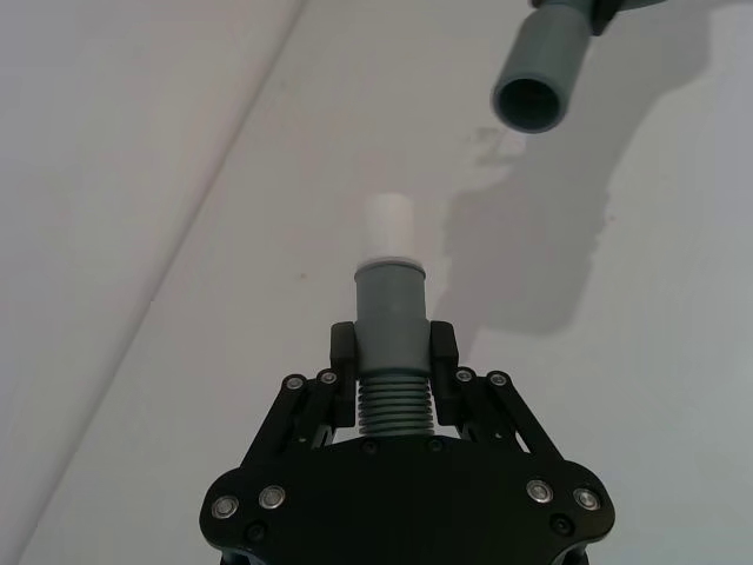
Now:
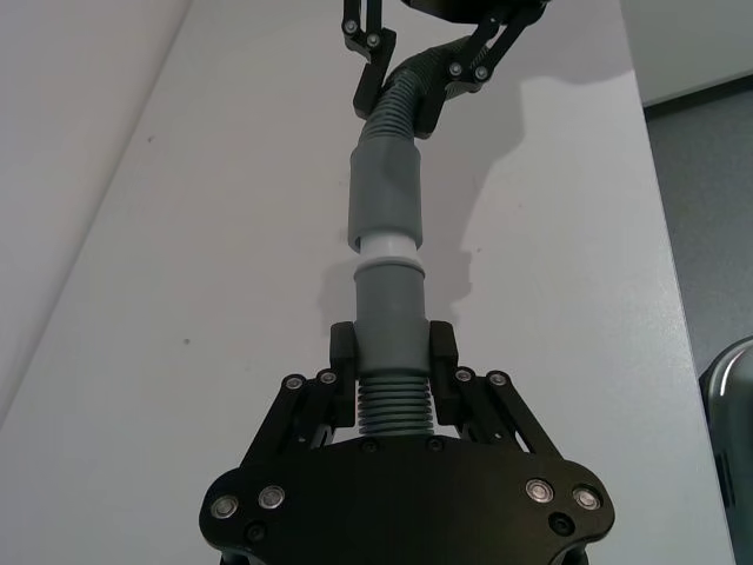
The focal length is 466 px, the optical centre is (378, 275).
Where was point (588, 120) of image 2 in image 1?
out of view
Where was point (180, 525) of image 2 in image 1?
hidden
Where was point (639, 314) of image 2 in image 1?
out of view
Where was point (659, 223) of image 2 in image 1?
out of view
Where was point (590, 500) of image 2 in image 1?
on the gripper
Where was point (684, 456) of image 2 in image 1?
out of view
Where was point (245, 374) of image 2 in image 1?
hidden
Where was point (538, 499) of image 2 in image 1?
on the gripper
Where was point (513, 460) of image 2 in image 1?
on the gripper
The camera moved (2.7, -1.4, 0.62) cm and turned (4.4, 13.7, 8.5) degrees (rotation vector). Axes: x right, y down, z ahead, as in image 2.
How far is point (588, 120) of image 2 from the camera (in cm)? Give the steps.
In image 1: out of view, so can't triangulate
Depth ≈ 35.9 cm
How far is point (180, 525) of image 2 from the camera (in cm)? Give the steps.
In image 1: hidden, so can't triangulate
Depth ≈ 29.4 cm
